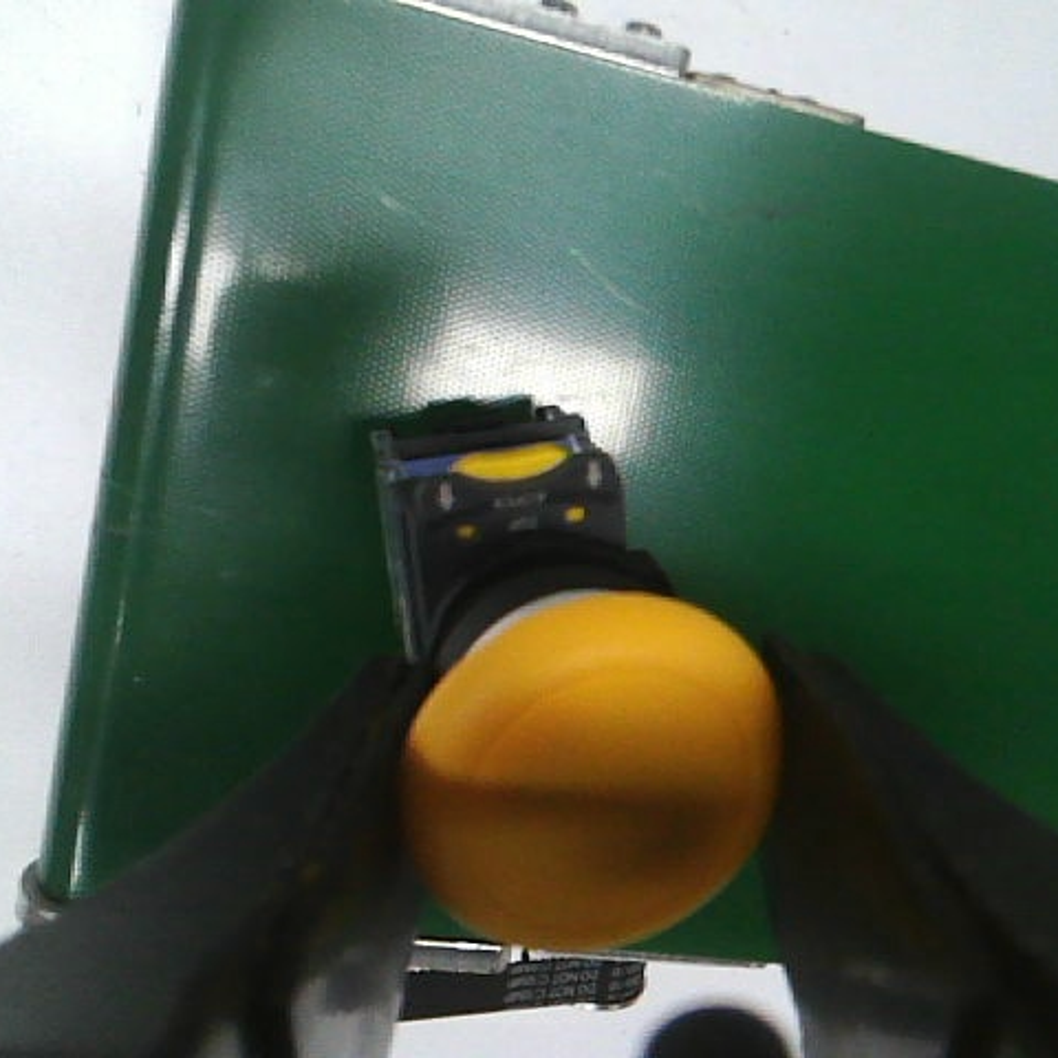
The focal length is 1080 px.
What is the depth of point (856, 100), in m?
0.257
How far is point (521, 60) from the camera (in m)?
0.173
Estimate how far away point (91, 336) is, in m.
0.230
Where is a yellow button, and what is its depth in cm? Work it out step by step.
Position in the image: (587, 776)
Endpoints: (402, 771), (776, 771)
Span in the image = 776 - 402 = 374 px
Real span: about 3.9 cm
Depth = focal length * real span / span in the image = 1080 * 3.9 / 374 = 11.3 cm
